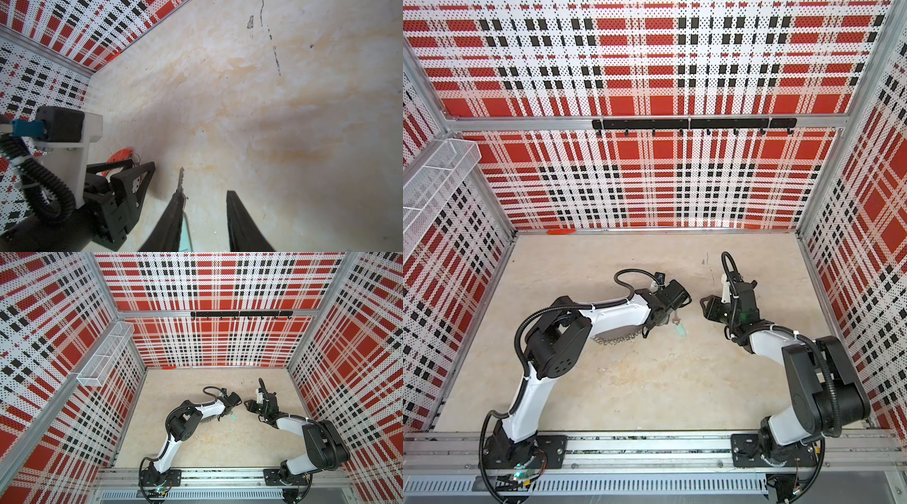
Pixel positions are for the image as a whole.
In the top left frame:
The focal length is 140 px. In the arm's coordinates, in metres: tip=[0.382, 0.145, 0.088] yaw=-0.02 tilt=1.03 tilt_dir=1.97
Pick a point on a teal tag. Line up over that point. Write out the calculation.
Teal tag: at (187, 233)
Spot straight below the gripper: (242, 199)
Error right in the picture ≈ -0.074 m
Error up in the picture ≈ -0.035 m
Picture right, in the arm's axes = (cos(yaw), sin(yaw)) = (cos(-0.02), sin(-0.02)) = (1.000, -0.020)
Picture up, in the arm's axes = (-sin(yaw), cos(yaw)) = (0.020, 1.000)
Move = error right × picture right + error up × picture up = -0.074 × (1.000, -0.020) + (-0.035) × (0.020, 1.000) = (-0.075, -0.034) m
Goal = tip + move = (0.382, 0.145) + (-0.075, -0.034) = (0.307, 0.111) m
Length of the move = √((-0.075)² + (-0.034)²) = 0.082 m
Lined up already (within 0.02 m)? 0.082 ≥ 0.02, so no
